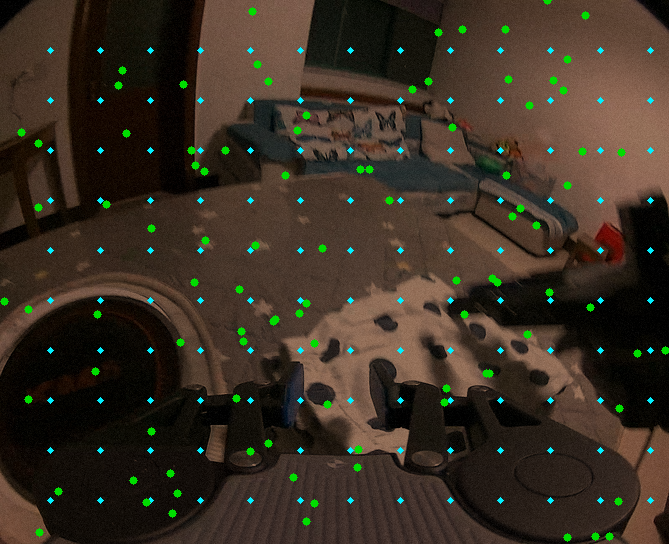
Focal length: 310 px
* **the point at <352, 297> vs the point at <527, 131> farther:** The point at <527, 131>
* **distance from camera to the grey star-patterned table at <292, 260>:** 376 mm
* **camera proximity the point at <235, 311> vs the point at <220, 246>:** The point at <235, 311>
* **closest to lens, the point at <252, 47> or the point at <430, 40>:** The point at <252, 47>
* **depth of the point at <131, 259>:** 331 mm
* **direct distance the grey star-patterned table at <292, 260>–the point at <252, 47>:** 2002 mm
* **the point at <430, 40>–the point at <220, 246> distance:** 3930 mm
